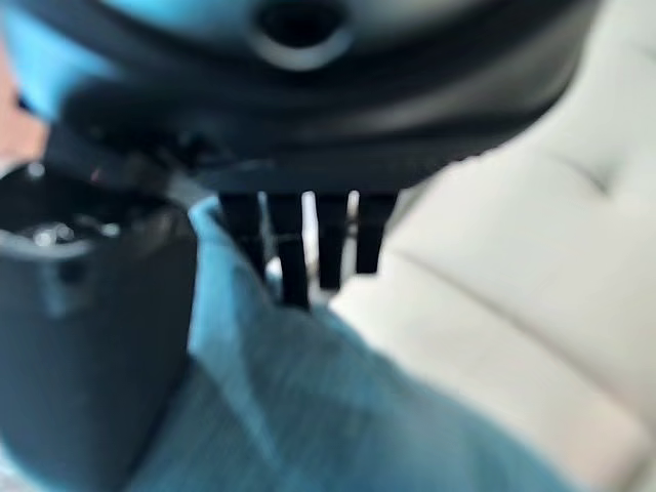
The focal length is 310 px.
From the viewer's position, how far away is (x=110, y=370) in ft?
0.202

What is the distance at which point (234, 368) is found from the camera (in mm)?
84

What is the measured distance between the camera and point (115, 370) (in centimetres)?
6.3

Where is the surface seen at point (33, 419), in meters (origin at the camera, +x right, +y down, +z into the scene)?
(-0.058, 0.032, 0.060)

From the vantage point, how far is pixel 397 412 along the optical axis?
0.090m

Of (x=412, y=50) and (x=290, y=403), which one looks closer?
(x=412, y=50)

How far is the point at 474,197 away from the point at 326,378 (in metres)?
0.422

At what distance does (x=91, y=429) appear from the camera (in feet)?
0.210

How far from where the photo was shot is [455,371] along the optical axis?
1.161 feet

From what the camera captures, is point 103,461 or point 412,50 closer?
point 412,50

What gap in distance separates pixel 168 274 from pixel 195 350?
0.029 metres

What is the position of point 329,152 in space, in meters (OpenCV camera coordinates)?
(0.001, -0.021, 0.062)

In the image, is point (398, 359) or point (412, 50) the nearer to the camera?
point (412, 50)

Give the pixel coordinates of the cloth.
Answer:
(308, 411)

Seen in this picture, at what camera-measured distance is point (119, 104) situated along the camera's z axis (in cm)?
4.9

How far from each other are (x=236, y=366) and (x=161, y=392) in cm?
1.8

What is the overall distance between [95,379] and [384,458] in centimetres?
7.3

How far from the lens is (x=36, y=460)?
2.51 inches
